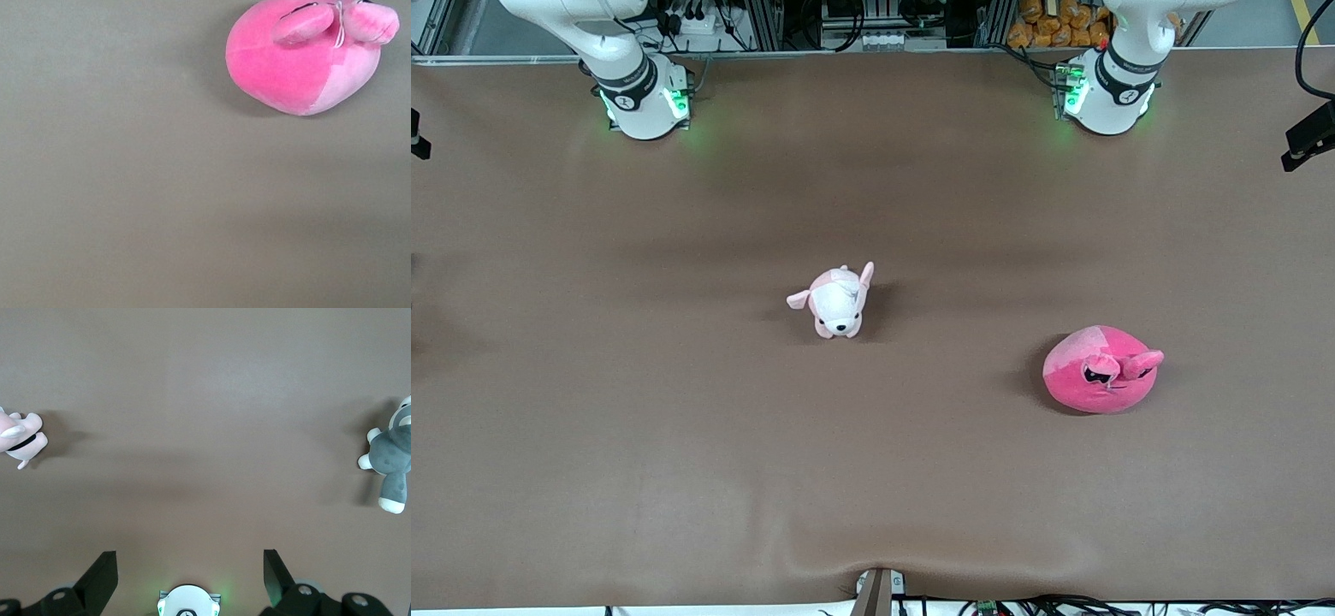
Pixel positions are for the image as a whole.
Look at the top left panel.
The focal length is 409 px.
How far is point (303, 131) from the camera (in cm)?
59.2
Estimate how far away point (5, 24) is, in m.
0.579
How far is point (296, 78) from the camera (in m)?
0.460
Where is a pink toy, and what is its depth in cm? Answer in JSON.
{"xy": [303, 57], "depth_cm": 44.0}
